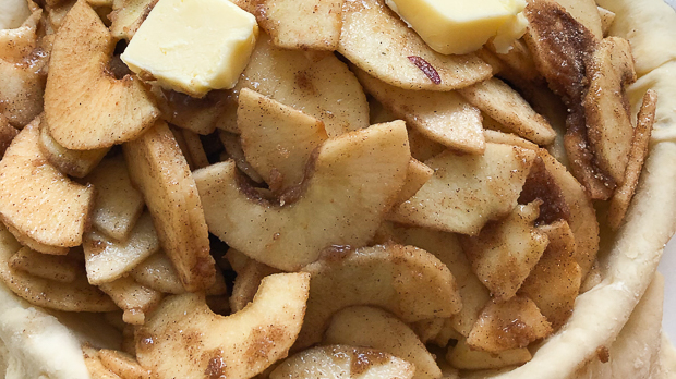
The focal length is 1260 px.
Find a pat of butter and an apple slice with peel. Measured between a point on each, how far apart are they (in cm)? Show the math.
Pat of butter: pixel (454, 7), depth ≈ 39.2 cm
Apple slice with peel: pixel (318, 203), depth ≈ 37.4 cm
Offset across the image ≈ 7.3 cm
Depth offset = 39.2 - 37.4 = 1.8 cm
Distance = sqrt(offset across the image^2 + depth offset^2) = sqrt(7.3^2 + 1.8^2) = 7.5 cm
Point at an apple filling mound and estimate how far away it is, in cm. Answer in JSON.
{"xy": [308, 142], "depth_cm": 37.5}
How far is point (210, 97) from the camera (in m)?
0.387
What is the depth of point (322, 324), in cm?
38.0
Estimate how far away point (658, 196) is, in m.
0.411
